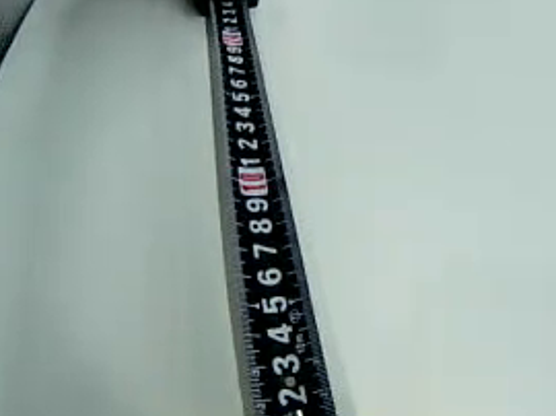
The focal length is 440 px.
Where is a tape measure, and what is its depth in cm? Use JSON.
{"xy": [291, 408], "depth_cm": 11.7}
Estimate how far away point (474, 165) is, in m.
0.176
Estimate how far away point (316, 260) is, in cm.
15.7
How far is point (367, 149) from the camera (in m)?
0.183
